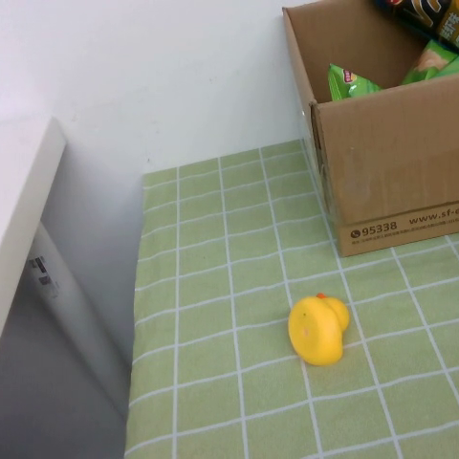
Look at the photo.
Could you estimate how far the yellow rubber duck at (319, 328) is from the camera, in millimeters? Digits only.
411
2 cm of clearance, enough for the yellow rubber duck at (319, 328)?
No.
